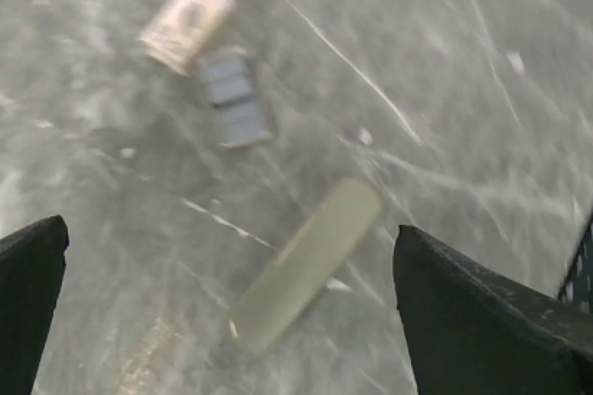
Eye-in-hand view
> Should the jaws be shifted right to match up with the pale greenish stapler at 309,263? Return a boolean.
True
> how far forward must the claw go to be level with the pale greenish stapler at 309,263
2.6 inches
